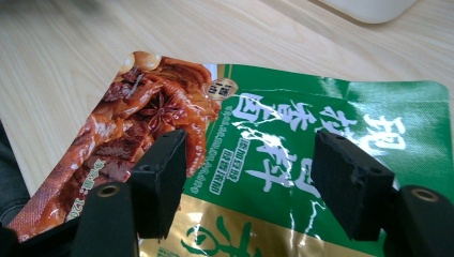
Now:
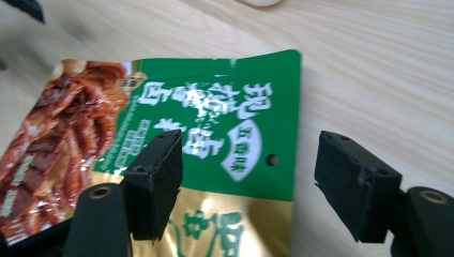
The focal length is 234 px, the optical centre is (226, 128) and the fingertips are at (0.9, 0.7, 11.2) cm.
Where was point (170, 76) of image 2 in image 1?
[267, 90]
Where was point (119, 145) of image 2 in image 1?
[212, 165]
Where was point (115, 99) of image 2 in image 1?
[202, 106]
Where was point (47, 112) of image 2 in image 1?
[117, 110]
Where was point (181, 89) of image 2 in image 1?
[286, 108]
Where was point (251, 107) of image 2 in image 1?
[377, 143]
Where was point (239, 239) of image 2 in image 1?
out of view
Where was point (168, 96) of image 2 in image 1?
[270, 114]
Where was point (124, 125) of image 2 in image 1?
[217, 142]
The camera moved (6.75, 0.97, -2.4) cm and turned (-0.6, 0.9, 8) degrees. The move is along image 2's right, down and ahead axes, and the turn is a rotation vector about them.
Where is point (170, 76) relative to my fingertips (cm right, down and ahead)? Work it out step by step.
Same point in image 1: (267, 90)
Lens distortion: small
Without the rotation = (267, 90) rotated by (0.6, -0.9, -8) degrees = (257, 83)
Parallax in x = 257 − 170 = 87 px
Pixels from centre = 257 − 226 = 31 px
Depth = (focal length × move right − pixels from centre × move ahead) / parallax = (234 × 6.75 − 31 × (-2.4)) / 87 = (1579.5 − (-74.4)) / 87 = 1653.9 / 87 = 19.0 cm
Right of the camera = (x − centre x) × depth / focal length = (170 − 226) × 19.0 / 234 = -4.5 cm
Down from the camera = (y − centre y) × depth / focal length = (76 − 128) × 19.0 / 234 = -4.2 cm
From the fingertips = (right, down, depth) − fingertips = (-4.5, -4.2, 19.0) − (0.9, 0.7, 11.2) = (-5.4, -4.9, 7.8) cm
Between the fingers? no
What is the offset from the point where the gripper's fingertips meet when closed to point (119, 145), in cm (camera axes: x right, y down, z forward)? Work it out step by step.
Same point in image 1: (212, 165)
Lens distortion: small
Without the rotation = (212, 165) rotated by (0.6, -0.9, -8) degrees = (213, 164)
Parallax in x = 213 − 119 = 94 px
Pixels from centre = 213 − 226 = -13 px
Depth = (focal length × move right − pixels from centre × move ahead) / parallax = (234 × 6.75 − (-13) × (-2.4)) / 94 = (1579.5 − 31.2) / 94 = 1548.3 / 94 = 16.5 cm
Right of the camera = (x − centre x) × depth / focal length = (119 − 226) × 16.5 / 234 = -7.5 cm
Down from the camera = (y − centre y) × depth / focal length = (145 − 128) × 16.5 / 234 = 1.2 cm
From the fingertips = (right, down, depth) − fingertips = (-7.5, 1.2, 16.5) − (0.9, 0.7, 11.2) = (-8.4, 0.5, 5.3) cm
Between the fingers? no
